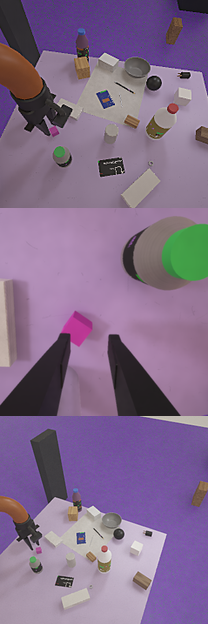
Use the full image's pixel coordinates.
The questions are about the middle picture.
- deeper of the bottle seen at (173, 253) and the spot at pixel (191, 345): spot at pixel (191, 345)
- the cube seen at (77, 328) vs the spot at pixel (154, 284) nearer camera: spot at pixel (154, 284)
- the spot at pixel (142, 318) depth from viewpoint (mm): 224
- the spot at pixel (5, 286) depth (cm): 18.1
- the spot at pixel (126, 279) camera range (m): 0.208
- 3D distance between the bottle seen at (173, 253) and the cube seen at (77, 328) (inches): 5.0
